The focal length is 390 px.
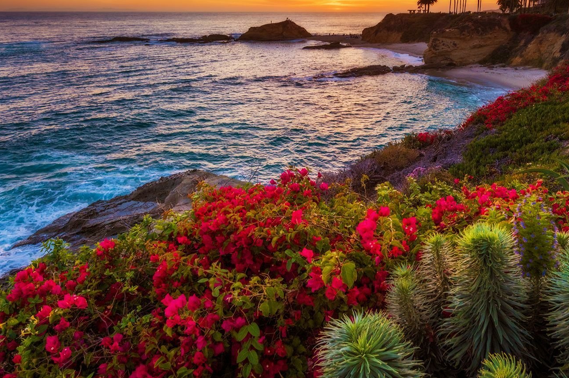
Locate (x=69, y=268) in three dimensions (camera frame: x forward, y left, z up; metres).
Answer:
(4.27, 2.13, -0.77)

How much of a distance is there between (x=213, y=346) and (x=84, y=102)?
29.8 meters

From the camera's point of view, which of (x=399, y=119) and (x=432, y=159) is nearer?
(x=432, y=159)

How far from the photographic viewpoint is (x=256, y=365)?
2825 millimetres

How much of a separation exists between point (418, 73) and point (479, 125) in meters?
28.8

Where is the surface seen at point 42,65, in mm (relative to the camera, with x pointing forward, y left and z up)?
(45056, 26719, 13957)

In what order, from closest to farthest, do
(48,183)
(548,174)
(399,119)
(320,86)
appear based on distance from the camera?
(548,174) → (48,183) → (399,119) → (320,86)

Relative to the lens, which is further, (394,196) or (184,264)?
(394,196)

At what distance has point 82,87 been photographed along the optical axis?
34.4m

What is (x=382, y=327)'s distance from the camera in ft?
5.55

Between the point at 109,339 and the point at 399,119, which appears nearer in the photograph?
the point at 109,339

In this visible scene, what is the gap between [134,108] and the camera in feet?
89.1

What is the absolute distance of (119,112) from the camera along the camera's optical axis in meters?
26.1

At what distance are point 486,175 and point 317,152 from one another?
10.0 metres

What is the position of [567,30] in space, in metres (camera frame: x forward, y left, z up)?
(31.29, -25.91, 14.45)

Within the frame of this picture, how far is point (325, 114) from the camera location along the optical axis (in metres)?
24.9

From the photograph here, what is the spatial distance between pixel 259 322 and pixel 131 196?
10287 mm

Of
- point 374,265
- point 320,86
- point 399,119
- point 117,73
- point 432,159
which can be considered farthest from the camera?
point 117,73

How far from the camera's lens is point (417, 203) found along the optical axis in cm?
496

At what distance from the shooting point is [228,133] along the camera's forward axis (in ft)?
70.6

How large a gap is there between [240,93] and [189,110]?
21.8 feet

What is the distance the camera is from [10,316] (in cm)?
381

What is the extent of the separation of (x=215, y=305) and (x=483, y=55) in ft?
149
